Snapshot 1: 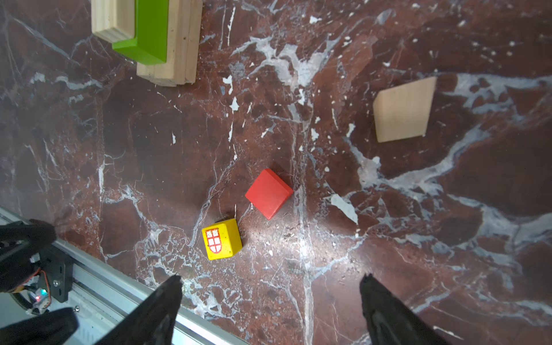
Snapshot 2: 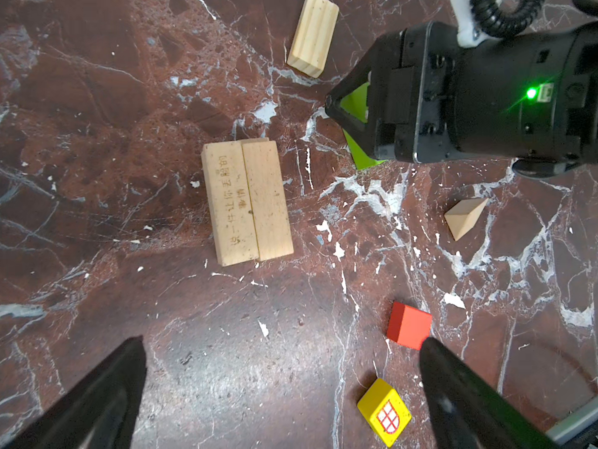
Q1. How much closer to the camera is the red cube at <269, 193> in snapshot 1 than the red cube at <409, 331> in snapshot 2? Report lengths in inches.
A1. 3 in

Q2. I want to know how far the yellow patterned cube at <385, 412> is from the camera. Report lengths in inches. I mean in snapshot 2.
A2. approx. 9 in

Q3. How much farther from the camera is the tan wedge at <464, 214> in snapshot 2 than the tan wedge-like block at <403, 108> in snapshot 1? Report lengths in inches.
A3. 5 in

